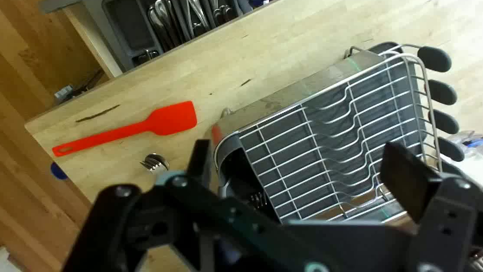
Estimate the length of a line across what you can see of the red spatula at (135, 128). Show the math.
Physical size ≈ 26.3 cm
Endpoints: (52, 150), (195, 113)
Apparent size = sqrt((195 - 52)^2 + (150 - 113)^2) = 148 px
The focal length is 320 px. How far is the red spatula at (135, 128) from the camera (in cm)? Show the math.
Distance = focal length * physical size / apparent size = 320 * 26.3 / 148 = 56.9 cm
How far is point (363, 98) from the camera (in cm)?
57.5
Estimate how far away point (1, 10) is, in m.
1.262
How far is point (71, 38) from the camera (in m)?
1.339
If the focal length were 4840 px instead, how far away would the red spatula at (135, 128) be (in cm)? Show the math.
Distance = focal length * physical size / apparent size = 4840 * 26.3 / 148 = 860.1 cm
